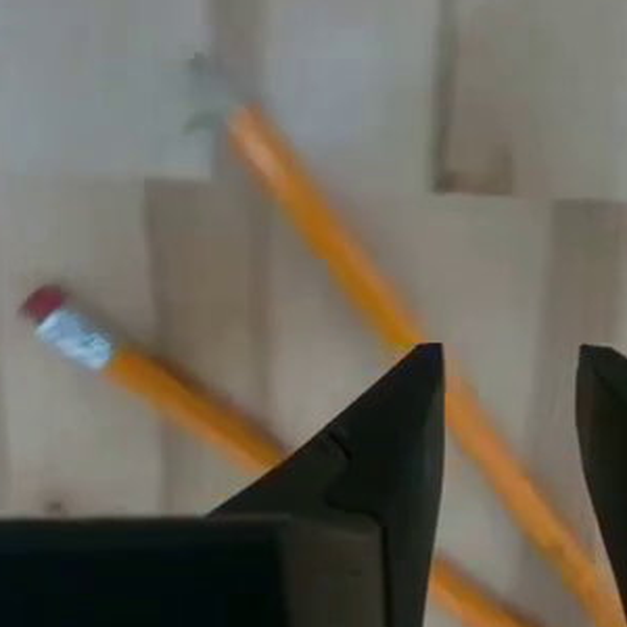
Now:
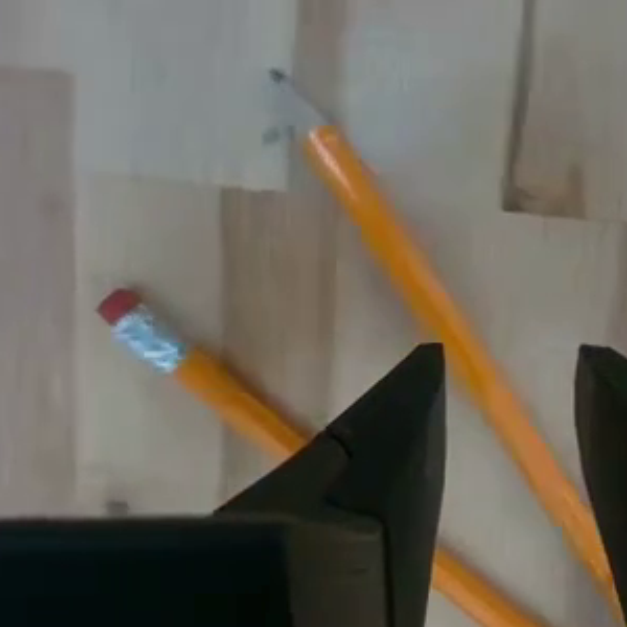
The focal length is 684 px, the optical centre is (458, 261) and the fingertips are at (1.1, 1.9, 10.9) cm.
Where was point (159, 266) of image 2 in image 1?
[84, 261]
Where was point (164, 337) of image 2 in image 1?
[93, 334]
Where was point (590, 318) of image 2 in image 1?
[524, 296]
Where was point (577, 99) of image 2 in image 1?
[502, 79]
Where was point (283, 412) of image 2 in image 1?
[221, 405]
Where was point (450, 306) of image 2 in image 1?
[387, 291]
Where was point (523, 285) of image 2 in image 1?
[457, 266]
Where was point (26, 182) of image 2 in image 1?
out of view
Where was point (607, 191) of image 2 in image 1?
[535, 170]
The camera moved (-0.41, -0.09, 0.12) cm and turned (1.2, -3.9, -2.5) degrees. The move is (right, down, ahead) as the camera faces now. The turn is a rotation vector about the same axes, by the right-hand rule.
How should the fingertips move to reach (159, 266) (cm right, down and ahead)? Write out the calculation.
Same point in image 1: (84, 261)
Lens distortion: small
Corrected for the turn = (84, 261) rotated by (-1.2, 3.9, 2.5) degrees = (142, 260)
Parallax in x = 142 - 159 = -17 px
Pixels from centre = 142 - 458 = -316 px
Depth = (focal length * move right - pixels from centre * move ahead) / parallax = (684 * (-0.41) - (-316) * 0.12) / (-17) = (-280.44 - (-37.92)) / (-17) = -242.52 / (-17) = 14.3 cm
Right of the camera = (x - centre x) * depth / focal length = (159 - 458) * 14.3 / 684 = -6.3 cm
Down from the camera = (y - centre y) * depth / focal length = (266 - 261) * 14.3 / 684 = 0.1 cm
Offset = (right, down, depth) - fingertips = (-6.3, 0.1, 14.3) - (1.1, 1.9, 10.9) = (-7.4, -1.8, 3.4) cm
Would the fingertips close on that exact spot? no
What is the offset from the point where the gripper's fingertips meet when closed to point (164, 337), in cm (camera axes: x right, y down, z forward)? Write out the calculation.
Same point in image 1: (93, 334)
Lens distortion: small
Corrected for the turn = (93, 334) rotated by (-1.2, 3.9, 2.5) degrees = (147, 331)
Parallax in x = 147 - 164 = -17 px
Pixels from centre = 147 - 458 = -311 px
Depth = (focal length * move right - pixels from centre * move ahead) / parallax = (684 * (-0.41) - (-311) * 0.12) / (-17) = (-280.44 - (-37.32)) / (-17) = -243.12 / (-17) = 14.3 cm
Right of the camera = (x - centre x) * depth / focal length = (164 - 458) * 14.3 / 684 = -6.1 cm
Down from the camera = (y - centre y) * depth / focal length = (337 - 261) * 14.3 / 684 = 1.6 cm
Offset = (right, down, depth) - fingertips = (-6.1, 1.6, 14.3) - (1.1, 1.9, 10.9) = (-7.2, -0.3, 3.4) cm
Would the fingertips close on that exact spot? no
